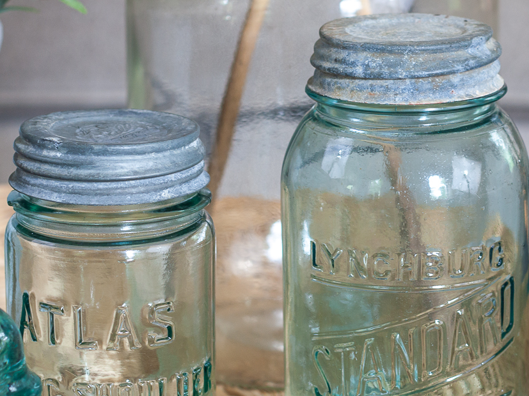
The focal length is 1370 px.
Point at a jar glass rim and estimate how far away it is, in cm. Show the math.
Pixel: (409, 107)
Edge pixels: (311, 98), (503, 96)
Apparent span = sqrt((503 - 311)**2 + (98 - 96)**2) = 192 px
Physical span ~ 7.3 cm
Depth = focal length * physical span / apparent span = 1370 * 7.3 / 192 = 52.1 cm
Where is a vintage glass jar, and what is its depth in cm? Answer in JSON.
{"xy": [405, 267], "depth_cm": 53.7}
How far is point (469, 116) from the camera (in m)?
0.533
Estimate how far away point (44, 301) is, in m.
0.537
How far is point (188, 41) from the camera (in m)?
0.671
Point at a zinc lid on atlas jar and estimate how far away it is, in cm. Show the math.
Pixel: (109, 158)
Edge pixels: (15, 158), (203, 158)
Apparent span = 203 - 15 = 188 px
Physical span ~ 7.0 cm
Depth = focal length * physical span / apparent span = 1370 * 7.0 / 188 = 51.0 cm
